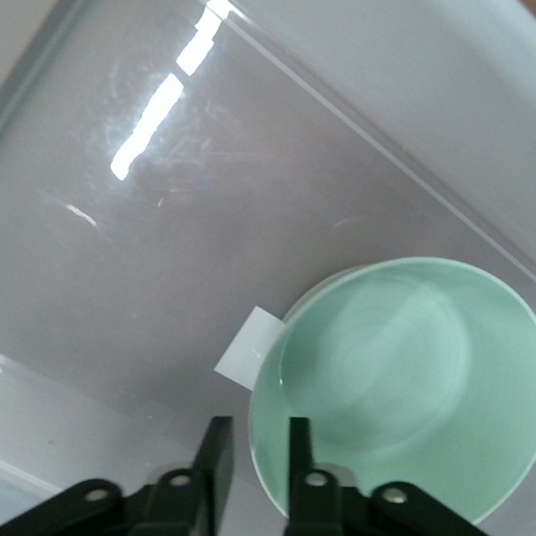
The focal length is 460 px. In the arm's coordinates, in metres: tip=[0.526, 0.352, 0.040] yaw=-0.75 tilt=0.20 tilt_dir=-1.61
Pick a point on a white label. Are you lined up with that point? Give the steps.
White label: at (247, 349)
Where the gripper would land: (258, 427)
Gap right in the picture ≈ -0.002 m
Gap up in the picture ≈ 0.017 m
Picture right, in the arm's axes = (cos(yaw), sin(yaw)) = (cos(-0.75), sin(-0.75)) = (0.732, -0.682)
Picture up, in the arm's axes = (-sin(yaw), cos(yaw)) = (0.682, 0.732)
Move = gap right · picture right + gap up · picture up = -0.002 · (0.732, -0.682) + 0.017 · (0.682, 0.732) = (0.010, 0.014) m
New position = tip + move = (0.526, 0.352) + (0.010, 0.014) = (0.536, 0.366) m
Length of the move = √(0.010² + 0.014²) = 0.017 m
Lined up (within 0.02 m)? 0.017 < 0.02, so yes
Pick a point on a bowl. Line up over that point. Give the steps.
Bowl: at (417, 385)
Where the gripper would land: (258, 427)
Gap right in the picture ≈ 0.078 m
Gap up in the picture ≈ -0.007 m, after correcting for the viewing angle (in raw pixels, the point is above the landing spot)
Picture right, in the arm's axes = (cos(yaw), sin(yaw)) = (cos(-0.75), sin(-0.75)) = (0.732, -0.682)
Picture up, in the arm's axes = (-sin(yaw), cos(yaw)) = (0.682, 0.732)
Move = gap right · picture right + gap up · picture up = 0.078 · (0.732, -0.682) + (-0.007) · (0.682, 0.732) = (0.052, -0.058) m
New position = tip + move = (0.526, 0.352) + (0.052, -0.058) = (0.578, 0.294) m
Length of the move = √(0.052² + (-0.058)²) = 0.078 m
Lined up already (within 0.02 m)? 0.078 ≥ 0.02, so no
